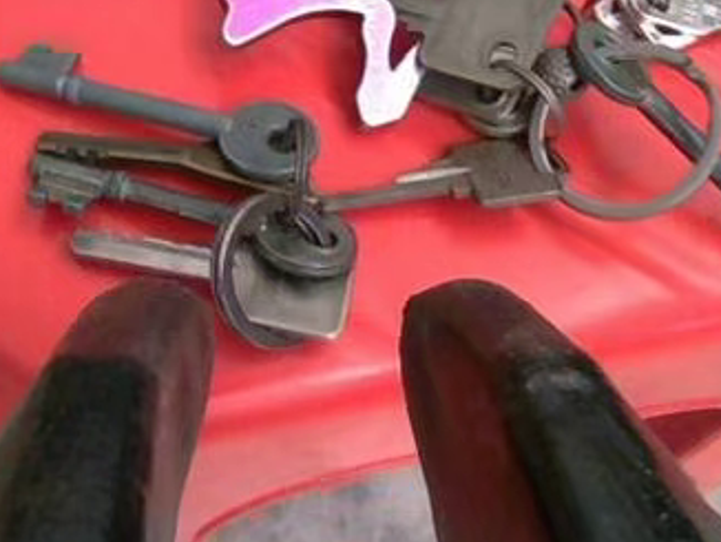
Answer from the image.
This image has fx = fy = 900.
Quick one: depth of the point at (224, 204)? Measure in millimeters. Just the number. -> 161
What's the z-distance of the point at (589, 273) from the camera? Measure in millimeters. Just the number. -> 177
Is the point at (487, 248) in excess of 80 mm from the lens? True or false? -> true
